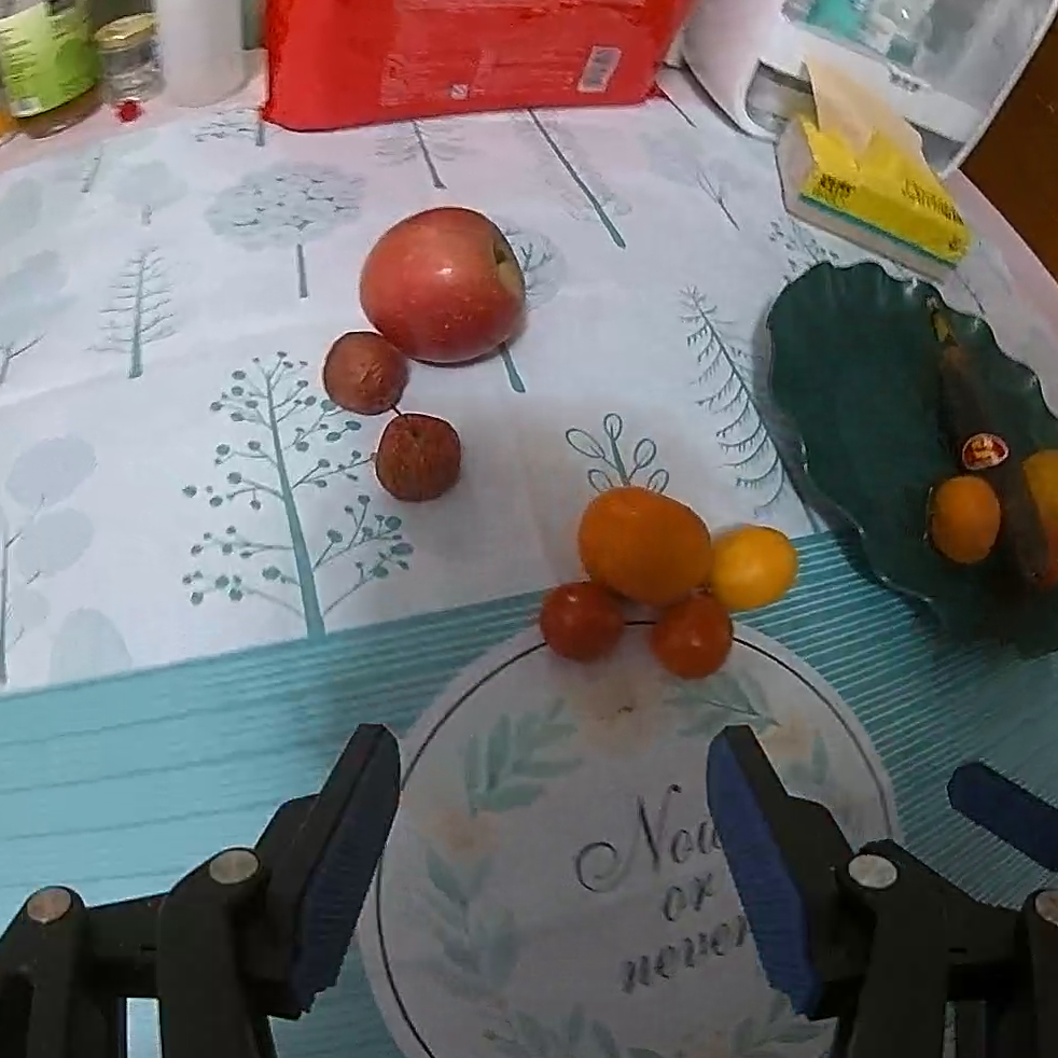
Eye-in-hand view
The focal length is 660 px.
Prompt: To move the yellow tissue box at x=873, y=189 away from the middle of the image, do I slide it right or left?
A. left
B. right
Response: B.

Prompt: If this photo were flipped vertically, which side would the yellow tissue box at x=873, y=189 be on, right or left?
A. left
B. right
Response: B.

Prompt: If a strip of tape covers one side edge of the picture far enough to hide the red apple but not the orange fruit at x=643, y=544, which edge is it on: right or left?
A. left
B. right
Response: A.

